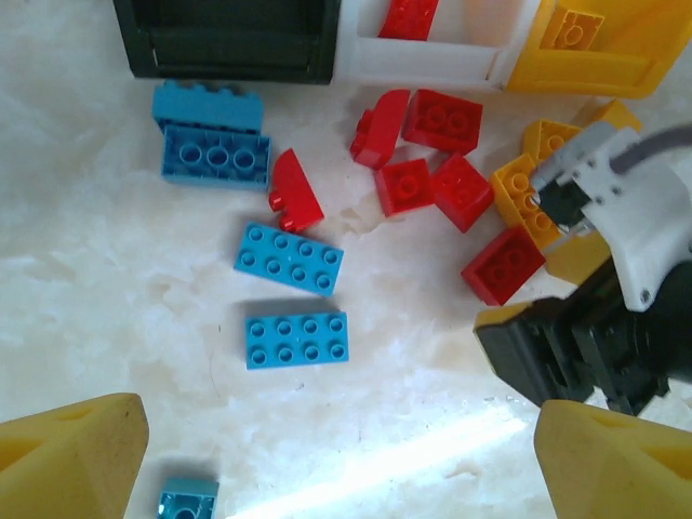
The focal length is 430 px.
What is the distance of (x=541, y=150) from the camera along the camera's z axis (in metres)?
0.31

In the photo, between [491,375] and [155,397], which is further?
[491,375]

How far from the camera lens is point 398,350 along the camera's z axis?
29.5cm

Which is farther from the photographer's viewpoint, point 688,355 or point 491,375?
point 491,375

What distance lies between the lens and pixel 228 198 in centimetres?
28.1

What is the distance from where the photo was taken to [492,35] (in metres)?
0.29

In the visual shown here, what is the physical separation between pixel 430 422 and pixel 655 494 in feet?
0.81

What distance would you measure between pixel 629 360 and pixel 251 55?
0.26m

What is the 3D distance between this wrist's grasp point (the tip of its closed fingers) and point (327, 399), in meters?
0.20

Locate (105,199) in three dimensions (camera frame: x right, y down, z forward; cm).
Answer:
(-14.8, -4.0, 26.7)

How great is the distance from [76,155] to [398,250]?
21.9 centimetres

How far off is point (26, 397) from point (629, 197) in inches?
13.17

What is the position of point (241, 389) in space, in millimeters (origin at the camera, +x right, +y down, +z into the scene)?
(-63, 82, 274)

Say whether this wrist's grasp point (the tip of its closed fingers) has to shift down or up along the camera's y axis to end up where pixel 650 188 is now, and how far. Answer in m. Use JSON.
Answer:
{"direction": "up", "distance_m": 0.066}

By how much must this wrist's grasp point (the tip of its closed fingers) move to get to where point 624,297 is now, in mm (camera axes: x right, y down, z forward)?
(127, -19, 95)

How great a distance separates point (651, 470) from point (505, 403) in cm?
26.5

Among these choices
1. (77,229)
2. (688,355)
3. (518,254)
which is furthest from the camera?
(518,254)

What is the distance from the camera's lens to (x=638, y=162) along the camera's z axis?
0.499 feet

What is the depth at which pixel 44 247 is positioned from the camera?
25.9cm

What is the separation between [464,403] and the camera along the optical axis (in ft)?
0.99

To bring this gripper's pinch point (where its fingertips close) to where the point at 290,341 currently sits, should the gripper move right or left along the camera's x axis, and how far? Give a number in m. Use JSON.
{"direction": "left", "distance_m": 0.031}

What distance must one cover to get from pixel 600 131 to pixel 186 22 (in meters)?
0.26

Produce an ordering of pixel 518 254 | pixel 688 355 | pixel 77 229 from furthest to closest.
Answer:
pixel 518 254, pixel 77 229, pixel 688 355

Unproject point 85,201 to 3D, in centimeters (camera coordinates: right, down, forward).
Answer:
(-15.9, -3.9, 26.5)

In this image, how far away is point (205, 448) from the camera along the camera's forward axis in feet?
0.88

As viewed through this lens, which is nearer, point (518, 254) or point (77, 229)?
point (77, 229)

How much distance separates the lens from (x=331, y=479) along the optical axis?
0.28 meters
